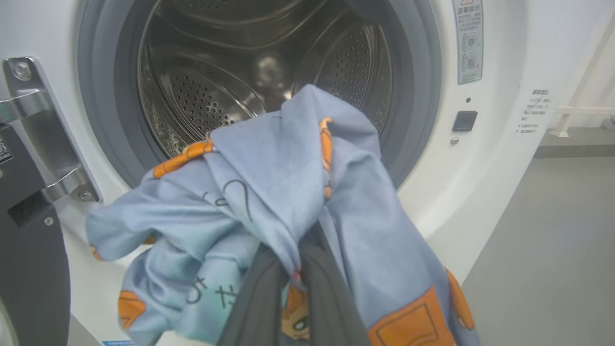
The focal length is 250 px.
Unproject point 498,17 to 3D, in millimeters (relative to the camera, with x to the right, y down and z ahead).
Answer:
(171, -139, 217)

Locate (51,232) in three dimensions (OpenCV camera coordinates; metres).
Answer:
(-0.224, 0.052, 0.203)

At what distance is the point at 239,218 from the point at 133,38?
0.226m

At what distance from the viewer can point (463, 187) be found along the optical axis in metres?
0.305

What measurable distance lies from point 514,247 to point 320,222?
2.930 feet

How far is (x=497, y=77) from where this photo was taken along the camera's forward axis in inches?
9.70

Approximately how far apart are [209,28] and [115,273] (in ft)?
1.509

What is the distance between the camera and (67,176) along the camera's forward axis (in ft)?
0.714

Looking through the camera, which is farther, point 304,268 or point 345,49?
point 345,49

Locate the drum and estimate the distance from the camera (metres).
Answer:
[204, 92], 0.569 metres

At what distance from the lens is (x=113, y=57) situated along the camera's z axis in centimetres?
18.8

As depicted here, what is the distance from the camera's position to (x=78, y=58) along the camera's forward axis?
184mm

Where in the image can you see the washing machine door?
(17,254)

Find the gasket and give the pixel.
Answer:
[413,92]

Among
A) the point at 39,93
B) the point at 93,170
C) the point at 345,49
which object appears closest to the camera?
the point at 39,93

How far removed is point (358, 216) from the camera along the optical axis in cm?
9.4

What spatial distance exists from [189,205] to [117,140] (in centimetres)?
19.7

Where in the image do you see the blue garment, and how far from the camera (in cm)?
(280, 184), 8.5 cm

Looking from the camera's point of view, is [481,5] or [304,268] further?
[481,5]

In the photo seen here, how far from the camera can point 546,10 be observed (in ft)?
0.668

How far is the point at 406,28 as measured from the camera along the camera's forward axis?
0.699 feet
